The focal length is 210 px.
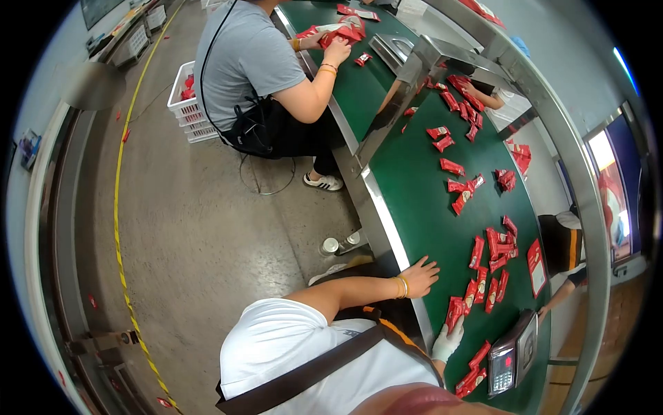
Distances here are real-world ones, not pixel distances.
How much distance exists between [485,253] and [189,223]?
1.545 metres

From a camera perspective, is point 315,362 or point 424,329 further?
point 424,329

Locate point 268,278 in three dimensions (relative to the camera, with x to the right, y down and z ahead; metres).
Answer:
(-0.337, 0.388, 1.086)

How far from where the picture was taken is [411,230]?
64.1 centimetres

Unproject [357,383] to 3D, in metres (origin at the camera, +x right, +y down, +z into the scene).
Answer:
(0.028, 0.183, 0.163)

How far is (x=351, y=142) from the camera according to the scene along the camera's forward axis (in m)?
0.665

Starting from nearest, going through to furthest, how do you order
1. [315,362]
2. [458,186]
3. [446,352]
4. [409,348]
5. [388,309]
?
[315,362] → [409,348] → [446,352] → [388,309] → [458,186]

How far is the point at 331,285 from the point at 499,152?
3.764ft

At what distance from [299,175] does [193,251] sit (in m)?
0.807

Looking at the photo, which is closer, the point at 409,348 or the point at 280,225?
the point at 409,348

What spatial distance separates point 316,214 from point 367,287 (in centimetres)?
80.8

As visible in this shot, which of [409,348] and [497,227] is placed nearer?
[409,348]

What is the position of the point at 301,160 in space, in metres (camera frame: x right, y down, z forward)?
(-0.189, -0.305, 1.346)

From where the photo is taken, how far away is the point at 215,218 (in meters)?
1.114

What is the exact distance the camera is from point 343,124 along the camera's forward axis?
0.675m

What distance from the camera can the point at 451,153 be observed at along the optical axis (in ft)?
2.523

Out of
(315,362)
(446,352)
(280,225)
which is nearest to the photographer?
(315,362)

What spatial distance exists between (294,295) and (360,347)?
17.1 centimetres

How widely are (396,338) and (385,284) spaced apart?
21.4cm

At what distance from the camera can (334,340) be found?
22.1 cm

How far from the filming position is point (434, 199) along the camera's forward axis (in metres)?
0.691

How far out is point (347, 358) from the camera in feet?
0.656

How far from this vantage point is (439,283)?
589 millimetres
